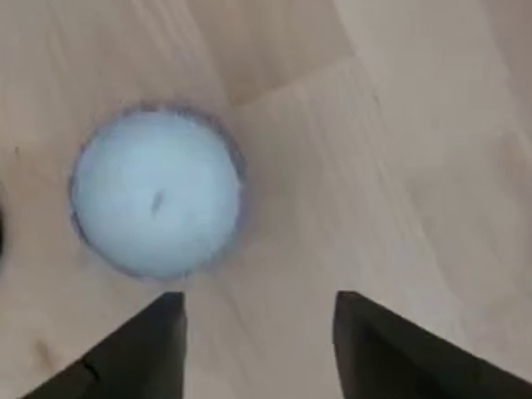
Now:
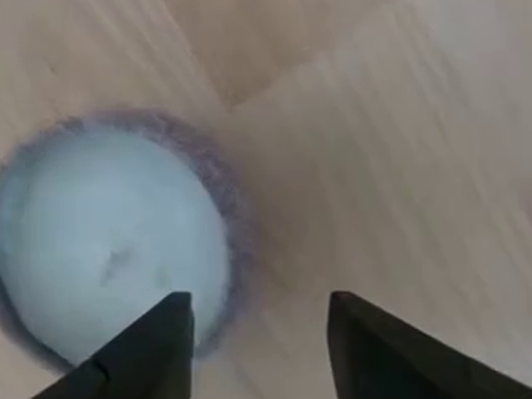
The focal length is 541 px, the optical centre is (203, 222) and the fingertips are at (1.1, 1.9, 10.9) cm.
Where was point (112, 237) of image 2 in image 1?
[160, 188]
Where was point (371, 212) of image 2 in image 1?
[321, 191]
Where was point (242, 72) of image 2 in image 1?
[245, 84]
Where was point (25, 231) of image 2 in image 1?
[100, 178]
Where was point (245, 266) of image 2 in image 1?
[239, 215]
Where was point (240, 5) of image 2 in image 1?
[249, 34]
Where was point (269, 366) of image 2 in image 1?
[247, 287]
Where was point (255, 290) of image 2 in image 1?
[246, 231]
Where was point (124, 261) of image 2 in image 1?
[167, 204]
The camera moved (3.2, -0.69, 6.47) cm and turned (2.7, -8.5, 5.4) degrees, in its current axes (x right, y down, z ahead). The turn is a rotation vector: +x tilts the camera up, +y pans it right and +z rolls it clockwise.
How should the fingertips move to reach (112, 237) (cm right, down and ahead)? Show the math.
In image 1: (160, 188)
Lens distortion: small
With the camera's turn undone = (160, 188) rotated by (-2.7, 8.5, -5.4) degrees = (239, 214)
Shift in x = 239 - 112 = 127 px
Pixels from centre = 239 - 203 = 36 px
Depth = (focal length * move right - pixels from centre * move ahead) / shift = (541 * 3.2 - 36 * 6.47) / 127 = (1731.2 - 232.92) / 127 = 1498.28 / 127 = 11.8 cm
Right of the camera = (x - centre x) * depth / focal length = (112 - 203) * 11.8 / 541 = -2.0 cm
Down from the camera = (y - centre y) * depth / focal length = (237 - 222) * 11.8 / 541 = 0.3 cm
From the fingertips = (right, down, depth) - fingertips = (-2.0, 0.3, 11.8) - (1.1, 1.9, 10.9) = (-3.1, -1.6, 0.9) cm
Would closing now pinch that exact spot? maybe
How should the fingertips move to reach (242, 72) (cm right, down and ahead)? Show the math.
In image 1: (245, 84)
Lens distortion: small
With the camera's turn undone = (245, 84) rotated by (-2.7, 8.5, -5.4) degrees = (314, 101)
Shift in x = 314 - 242 = 72 px
Pixels from centre = 314 - 203 = 111 px
Depth = (focal length * move right - pixels from centre * move ahead) / shift = (541 * 3.2 - 111 * 6.47) / 72 = (1731.2 - 718.17) / 72 = 1013.03 / 72 = 14.1 cm
Right of the camera = (x - centre x) * depth / focal length = (242 - 203) * 14.1 / 541 = 1.0 cm
Down from the camera = (y - centre y) * depth / focal length = (72 - 222) * 14.1 / 541 = -3.9 cm
From the fingertips = (right, down, depth) - fingertips = (1.0, -3.9, 14.1) - (1.1, 1.9, 10.9) = (-0.1, -5.8, 3.2) cm
Would closing now pinch that exact spot? no
